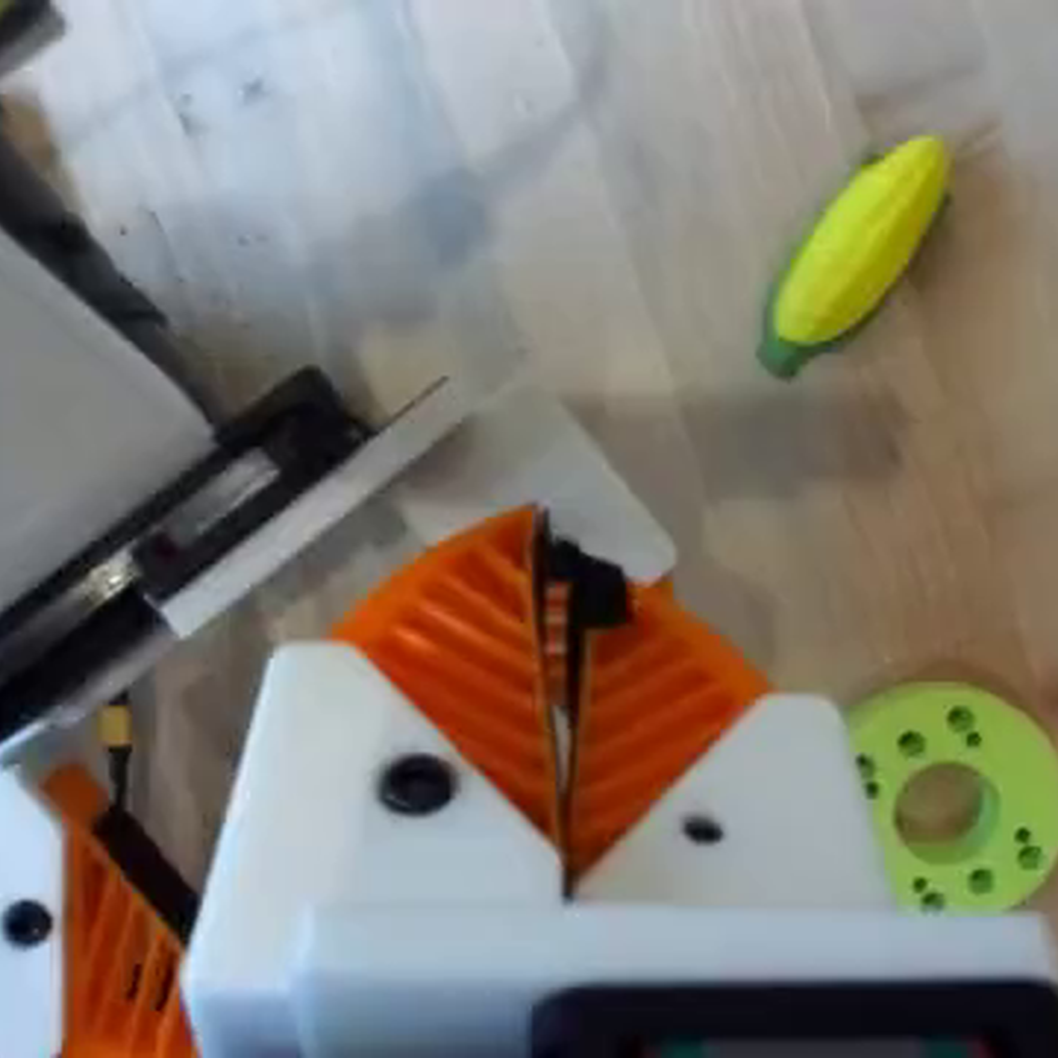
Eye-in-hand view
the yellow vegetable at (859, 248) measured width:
3.4 cm
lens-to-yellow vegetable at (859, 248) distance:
35.1 cm
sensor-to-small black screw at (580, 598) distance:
18.1 cm
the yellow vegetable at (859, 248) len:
9.4 cm
